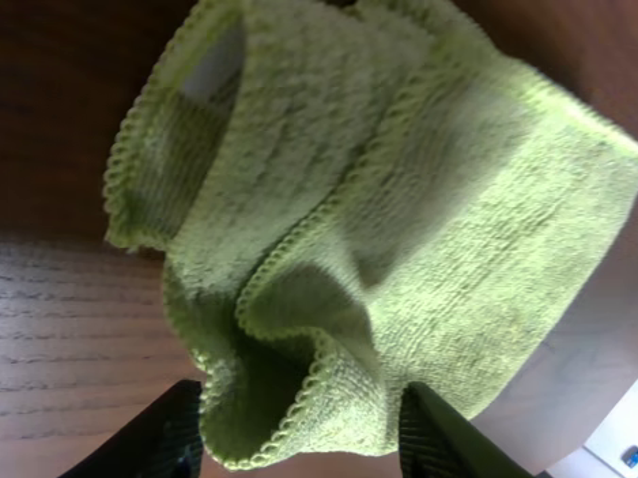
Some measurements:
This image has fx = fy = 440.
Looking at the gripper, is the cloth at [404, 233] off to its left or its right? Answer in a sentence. To reach the cloth at [404, 233], the hand has to go right.
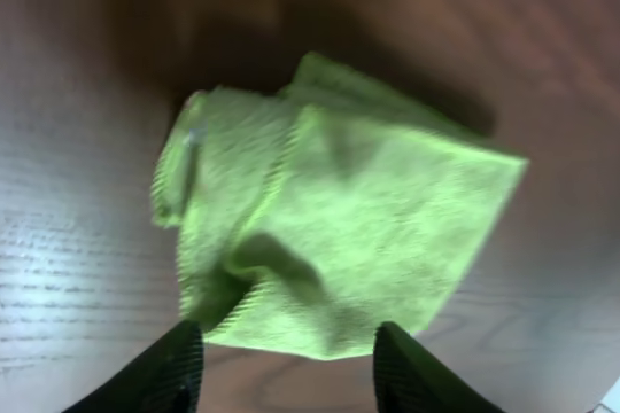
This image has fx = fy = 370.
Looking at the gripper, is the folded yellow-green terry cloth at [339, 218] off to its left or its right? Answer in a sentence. To reach the folded yellow-green terry cloth at [339, 218], the hand has to go right.
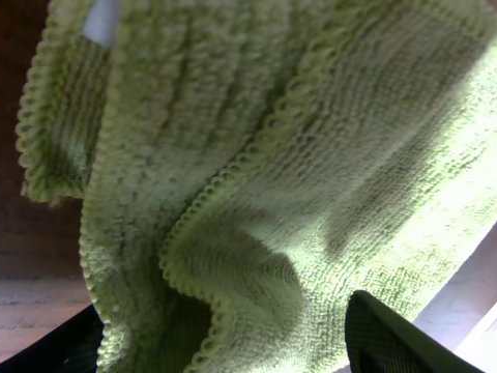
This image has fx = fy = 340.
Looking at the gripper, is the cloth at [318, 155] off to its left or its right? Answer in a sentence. To reach the cloth at [318, 155], the hand has to go right.
